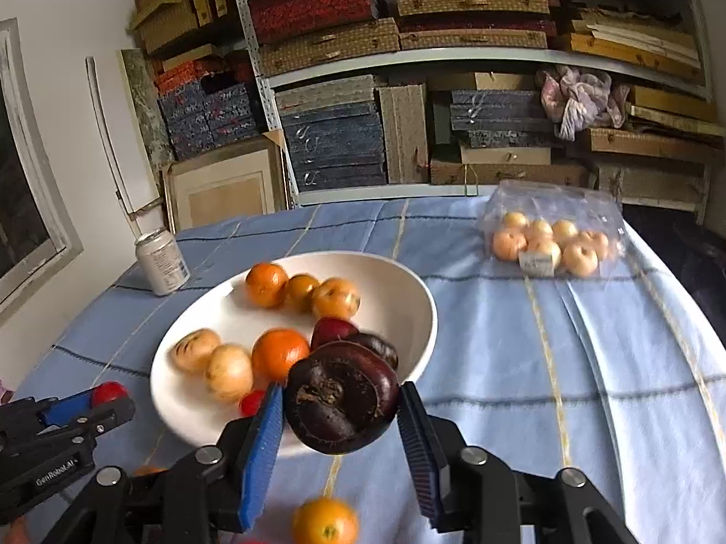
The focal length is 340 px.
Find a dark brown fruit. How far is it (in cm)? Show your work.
Position in the image: (340, 396)
Endpoints: (292, 429), (389, 365)
Apparent size = √((389 - 292)² + (429 - 365)²) = 116 px
Real size ≈ 4.0 cm
Distance = focal length × real size / apparent size = 340 × 4.0 / 116 = 11.7 cm
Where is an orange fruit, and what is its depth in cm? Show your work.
Position in the image: (278, 348)
Endpoints: (259, 374), (296, 331)
Apparent size = √((296 - 259)² + (374 - 331)²) = 57 px
Real size ≈ 4.4 cm
Distance = focal length × real size / apparent size = 340 × 4.4 / 57 = 26.2 cm
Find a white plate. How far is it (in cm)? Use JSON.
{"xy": [399, 311], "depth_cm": 30.6}
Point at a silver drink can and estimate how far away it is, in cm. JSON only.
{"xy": [158, 253], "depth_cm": 42.7}
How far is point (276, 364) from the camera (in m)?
0.25
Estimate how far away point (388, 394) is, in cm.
11.2
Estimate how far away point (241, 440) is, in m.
0.08
